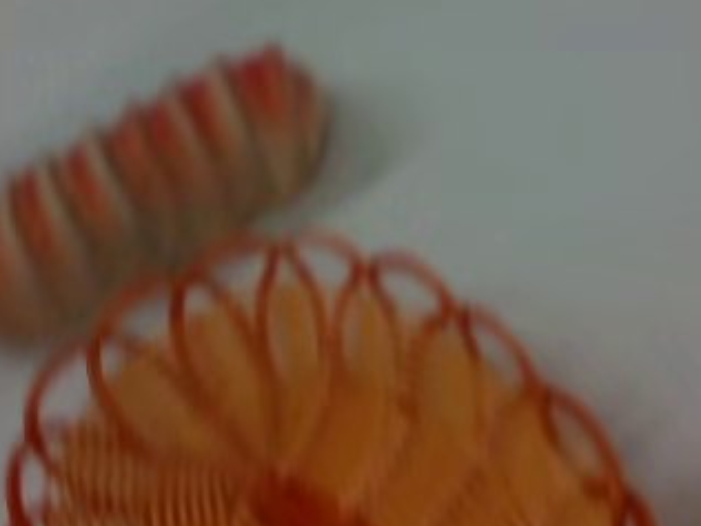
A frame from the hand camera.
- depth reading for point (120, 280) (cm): 42.3
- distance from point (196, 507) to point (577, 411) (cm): 11.1
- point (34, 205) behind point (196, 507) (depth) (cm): 7.2
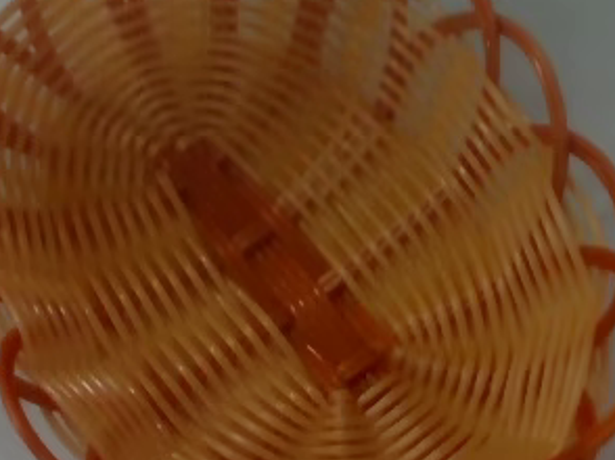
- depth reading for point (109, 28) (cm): 29.4
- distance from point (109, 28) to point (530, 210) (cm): 10.9
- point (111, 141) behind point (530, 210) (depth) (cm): 4.2
